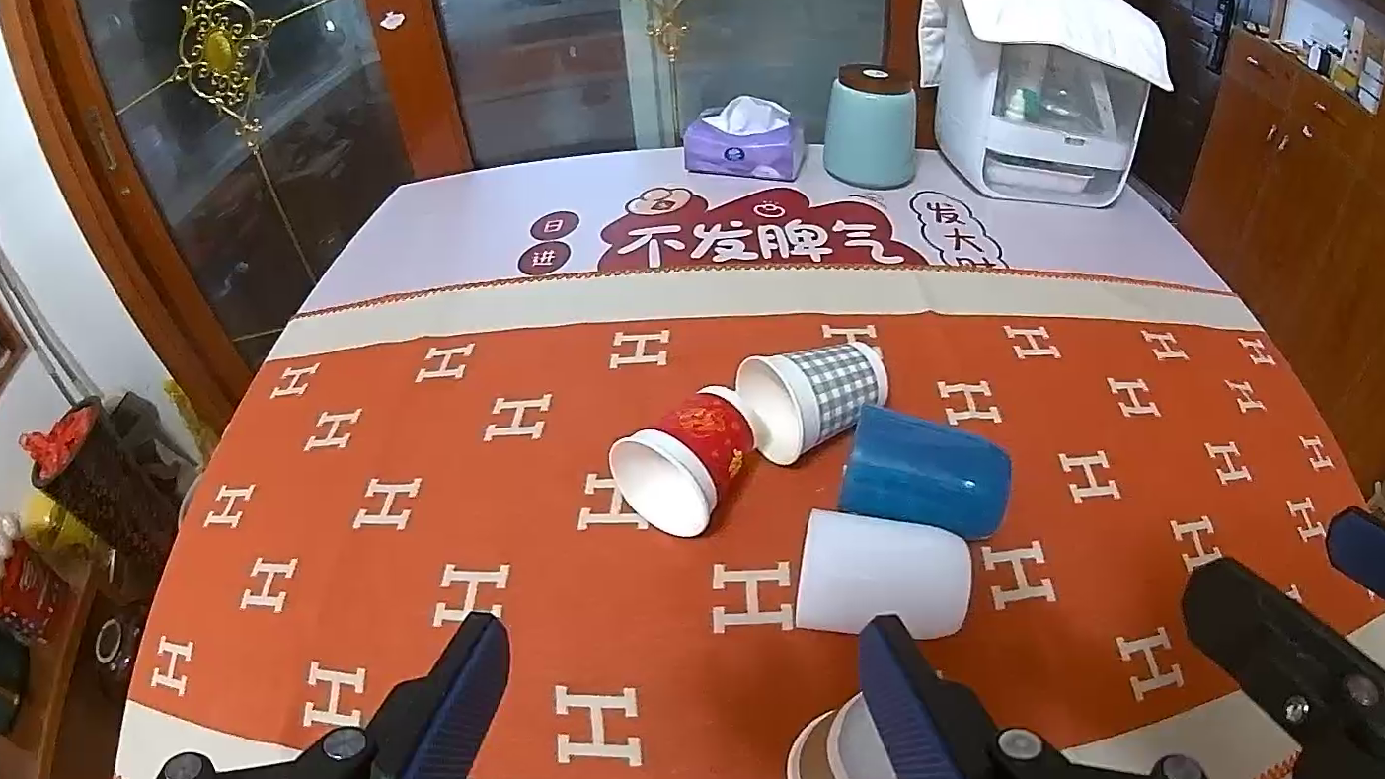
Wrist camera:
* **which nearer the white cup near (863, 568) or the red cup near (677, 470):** The white cup.
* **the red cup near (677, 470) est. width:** 6.0 centimeters.
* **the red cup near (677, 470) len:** 9.4 centimeters.
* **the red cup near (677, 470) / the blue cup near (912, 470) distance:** 13.7 centimeters.
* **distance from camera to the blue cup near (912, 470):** 33.7 centimeters.
